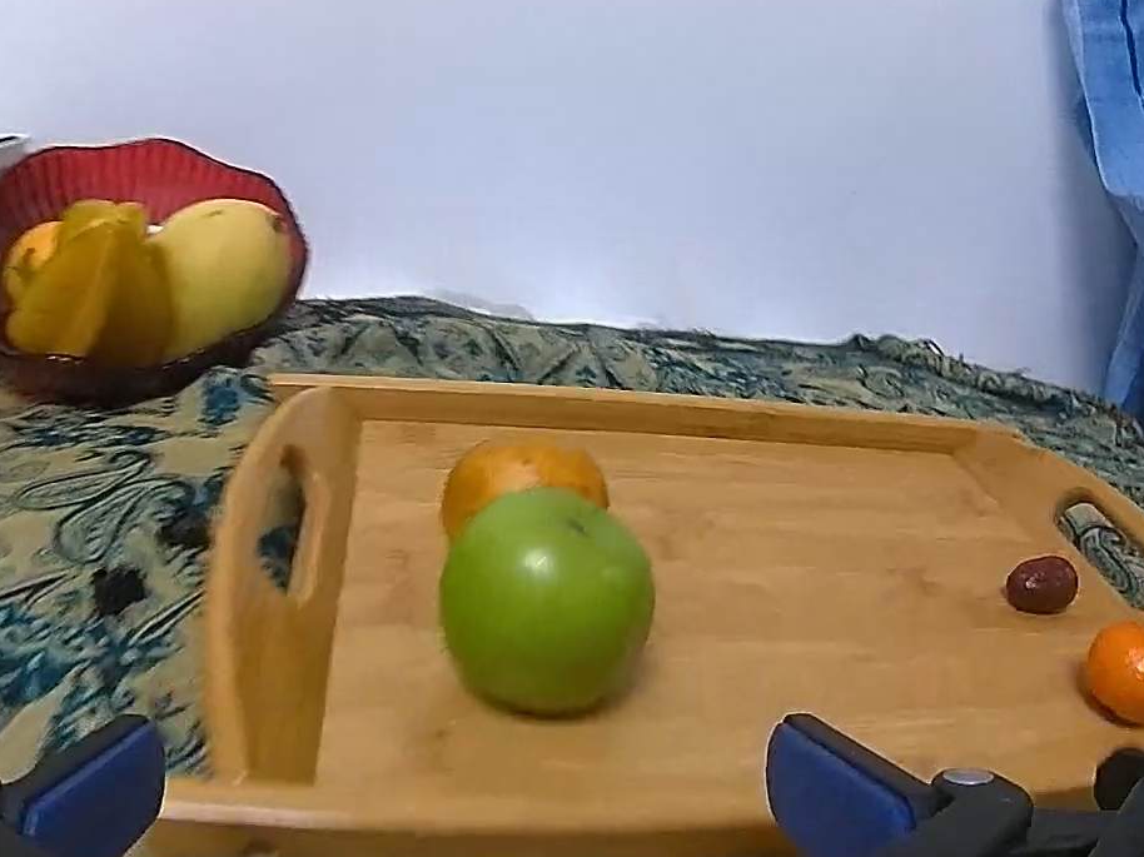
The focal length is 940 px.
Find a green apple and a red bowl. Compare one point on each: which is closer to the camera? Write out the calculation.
Green apple: pixel (546, 602), depth ≈ 23.7 cm
Red bowl: pixel (64, 177), depth ≈ 55.7 cm
Depths: 23.7 < 55.7
Closer to the camera: green apple
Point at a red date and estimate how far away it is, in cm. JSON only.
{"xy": [1043, 586], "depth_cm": 31.4}
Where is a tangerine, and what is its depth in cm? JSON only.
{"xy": [1134, 671], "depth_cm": 25.1}
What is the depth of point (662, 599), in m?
0.318
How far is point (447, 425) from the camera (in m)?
0.428
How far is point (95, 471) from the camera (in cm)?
39.5
